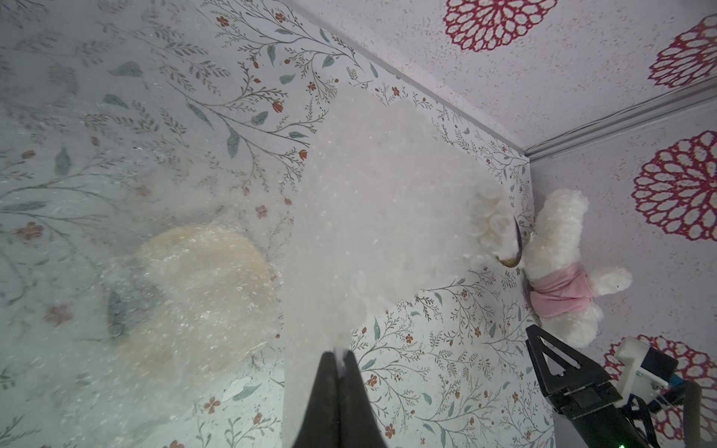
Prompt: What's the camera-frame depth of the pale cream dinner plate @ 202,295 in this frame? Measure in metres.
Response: 0.277 m.

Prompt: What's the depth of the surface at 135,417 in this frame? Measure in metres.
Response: 0.236 m.

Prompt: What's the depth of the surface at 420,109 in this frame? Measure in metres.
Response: 0.506 m.

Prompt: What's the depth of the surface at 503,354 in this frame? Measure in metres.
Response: 0.502 m.

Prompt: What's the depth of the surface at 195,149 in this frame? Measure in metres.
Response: 0.300 m.

